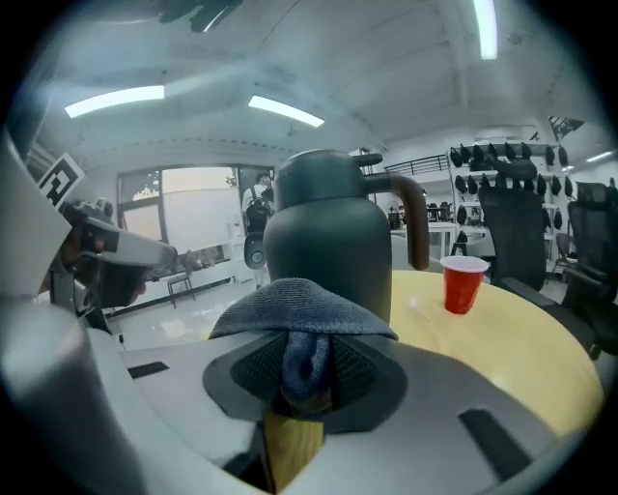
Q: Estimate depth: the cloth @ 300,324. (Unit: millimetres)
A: 87
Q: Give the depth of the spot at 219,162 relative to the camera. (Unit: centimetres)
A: 270.5
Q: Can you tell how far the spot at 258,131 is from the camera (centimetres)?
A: 234.9
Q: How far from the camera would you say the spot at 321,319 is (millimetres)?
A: 87
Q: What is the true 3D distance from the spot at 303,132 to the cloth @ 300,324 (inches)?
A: 146.0
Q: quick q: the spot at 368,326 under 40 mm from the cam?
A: no
